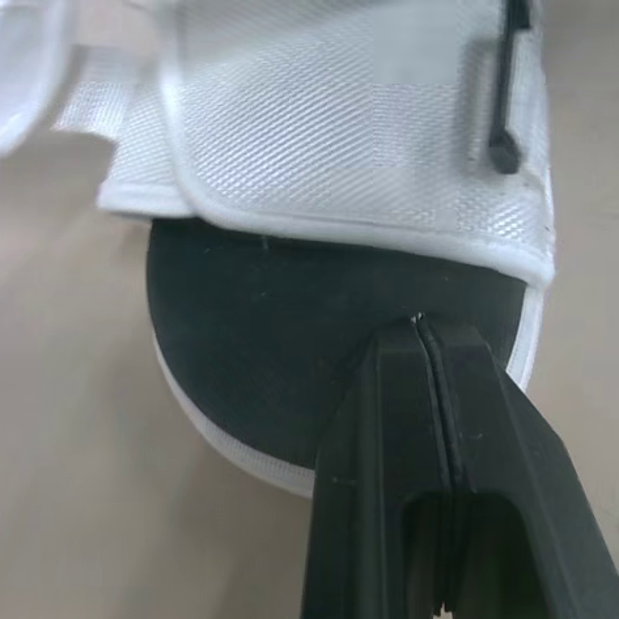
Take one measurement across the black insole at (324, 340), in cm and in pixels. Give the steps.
Actual span: about 4.2 cm
Opposite edges: (305, 467), (340, 244)
Span in pixels = sqrt((340 - 305)^2 + (467 - 244)^2) = 226 px
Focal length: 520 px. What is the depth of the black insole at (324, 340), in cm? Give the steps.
Distance from the camera = focal length * actual span / span in pixels = 520 * 4.2 / 226 = 9.7 cm
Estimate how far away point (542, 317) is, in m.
0.120
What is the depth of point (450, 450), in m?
0.059
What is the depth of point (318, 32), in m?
0.110
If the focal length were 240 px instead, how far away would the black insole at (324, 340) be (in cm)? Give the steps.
Distance from the camera = focal length * actual span / span in pixels = 240 * 4.2 / 226 = 4.5 cm
